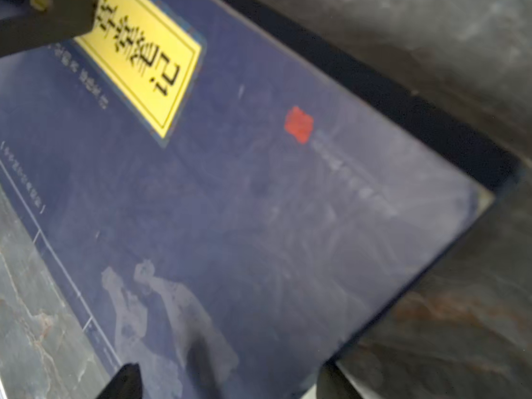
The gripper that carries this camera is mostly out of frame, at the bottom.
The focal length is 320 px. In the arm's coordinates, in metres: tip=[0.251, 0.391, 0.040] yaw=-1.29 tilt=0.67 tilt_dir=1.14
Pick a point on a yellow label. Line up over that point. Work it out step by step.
Yellow label: at (138, 44)
Where the gripper would land: (228, 379)
Offset right in the picture ≈ -0.035 m
Offset up in the picture ≈ 0.100 m
Picture right, in the arm's axes = (cos(yaw), sin(yaw)) = (cos(-1.29), sin(-1.29)) = (0.277, -0.961)
Picture up, in the arm's axes = (-sin(yaw), cos(yaw)) = (0.961, 0.277)
Move = offset right × picture right + offset up × picture up = -0.035 × (0.277, -0.961) + 0.100 × (0.961, 0.277) = (0.086, 0.061) m
Target = tip + move = (0.251, 0.391) + (0.086, 0.061) = (0.337, 0.452) m
Length of the move = √(0.086² + 0.061²) = 0.105 m
Lined up before the move (within 0.02 m)? 0.105 ≥ 0.02, so no
